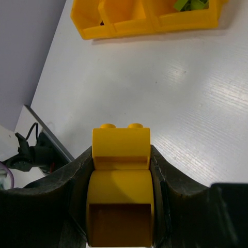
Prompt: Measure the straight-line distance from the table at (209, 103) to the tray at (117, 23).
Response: 26.5 cm

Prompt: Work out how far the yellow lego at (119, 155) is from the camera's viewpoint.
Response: 11.0 cm

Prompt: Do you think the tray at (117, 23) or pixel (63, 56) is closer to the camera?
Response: The tray at (117, 23)

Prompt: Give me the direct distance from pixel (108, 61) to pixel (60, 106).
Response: 23.3 cm

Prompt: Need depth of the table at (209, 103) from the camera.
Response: 33.4 cm

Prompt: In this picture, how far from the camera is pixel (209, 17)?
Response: 30.9 cm

